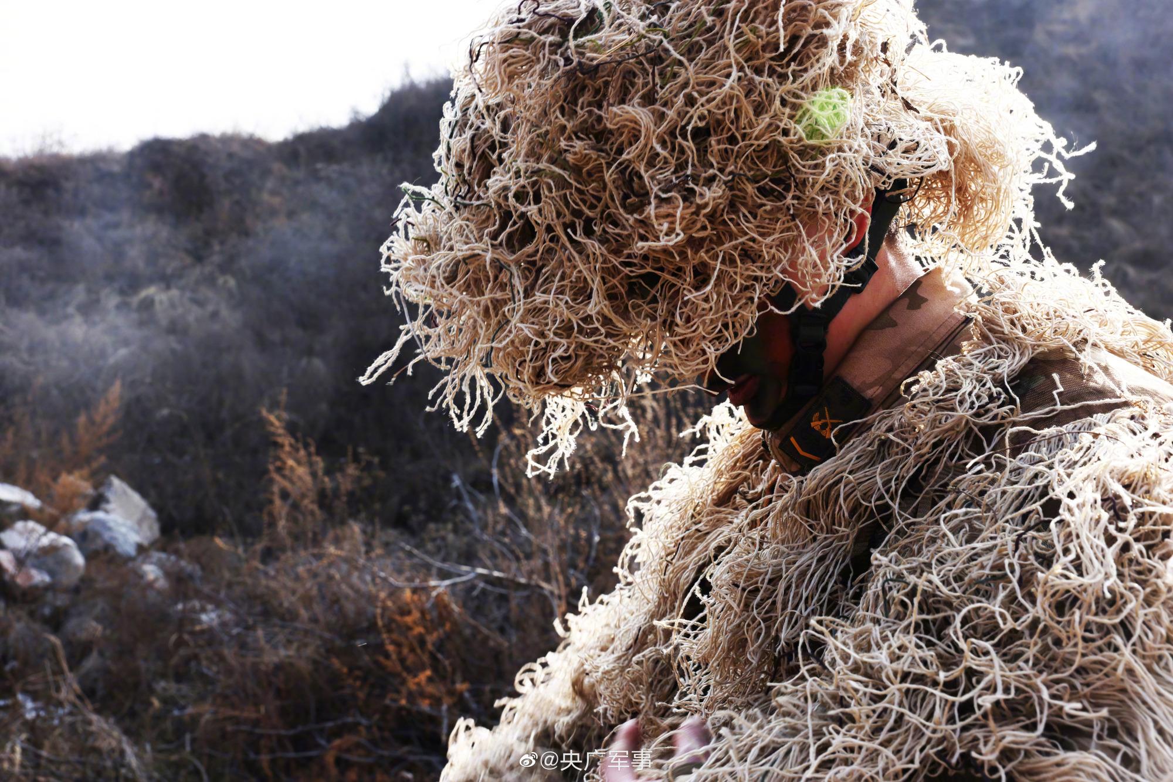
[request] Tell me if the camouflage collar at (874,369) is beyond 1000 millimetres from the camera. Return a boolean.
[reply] False
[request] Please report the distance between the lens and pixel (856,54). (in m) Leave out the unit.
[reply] 0.592
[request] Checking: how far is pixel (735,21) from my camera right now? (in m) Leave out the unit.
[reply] 0.561
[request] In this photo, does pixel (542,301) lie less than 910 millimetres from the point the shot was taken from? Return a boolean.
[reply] True
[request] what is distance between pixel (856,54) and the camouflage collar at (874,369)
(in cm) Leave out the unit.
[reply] 18.0
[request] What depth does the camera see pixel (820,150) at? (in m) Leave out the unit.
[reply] 0.583
